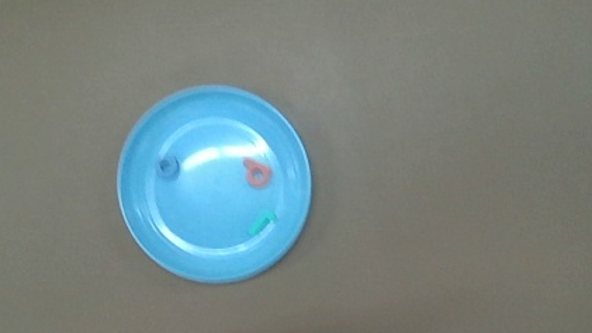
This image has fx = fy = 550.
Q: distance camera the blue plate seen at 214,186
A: 57.4cm
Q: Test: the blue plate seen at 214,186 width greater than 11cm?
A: yes
